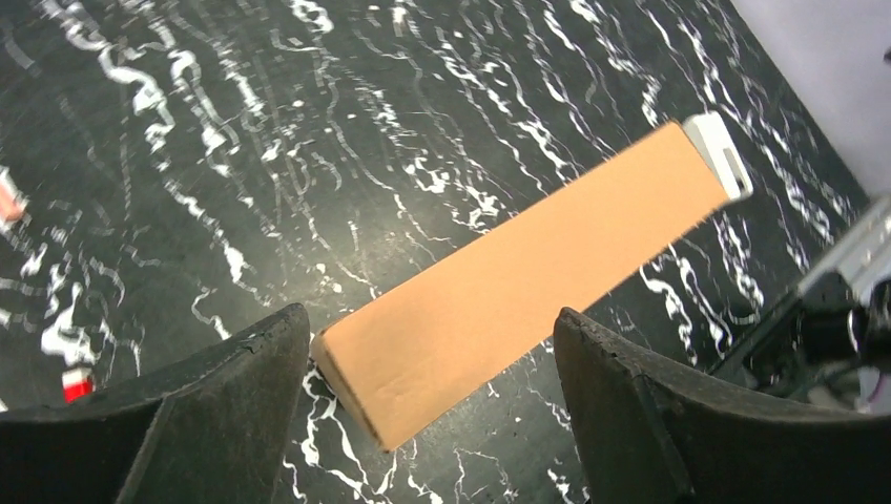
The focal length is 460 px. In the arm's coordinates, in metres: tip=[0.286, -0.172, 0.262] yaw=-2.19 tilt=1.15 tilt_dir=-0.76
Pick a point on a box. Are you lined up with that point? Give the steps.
Box: at (428, 341)
Spot straight below the gripper: (391, 327)
Offset right in the picture ~ 0.017 m
Offset up in the picture ~ -0.006 m
Picture right, in the arm's axes = (cos(yaw), sin(yaw)) = (cos(-2.19), sin(-2.19)) = (-0.580, -0.814)
Picture up, in the arm's axes = (-sin(yaw), cos(yaw)) = (0.814, -0.580)
Move = offset right * picture right + offset up * picture up = 0.017 * (-0.580, -0.814) + (-0.006) * (0.814, -0.580) = (-0.015, -0.010) m
Target = tip + move = (0.286, -0.172) + (-0.015, -0.010) = (0.271, -0.182) m
Length of the move = sqrt((-0.015)**2 + (-0.010)**2) = 0.018 m
Lined up (within 0.02 m)? 0.018 < 0.02, so yes
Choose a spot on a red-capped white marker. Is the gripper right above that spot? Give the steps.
Red-capped white marker: at (79, 377)
Spot straight below the gripper: (391, 327)
Offset right in the picture ~ -0.188 m
Offset up in the picture ~ -0.024 m
Picture right, in the arm's axes = (cos(yaw), sin(yaw)) = (cos(-2.19), sin(-2.19)) = (-0.580, -0.814)
Picture up, in the arm's axes = (-sin(yaw), cos(yaw)) = (0.814, -0.580)
Move = offset right * picture right + offset up * picture up = -0.188 * (-0.580, -0.814) + (-0.024) * (0.814, -0.580) = (0.090, 0.167) m
Target = tip + move = (0.286, -0.172) + (0.090, 0.167) = (0.376, -0.005) m
Length of the move = sqrt(0.090**2 + 0.167**2) = 0.190 m
Lined up (within 0.02 m)? 0.190 >= 0.02, so no
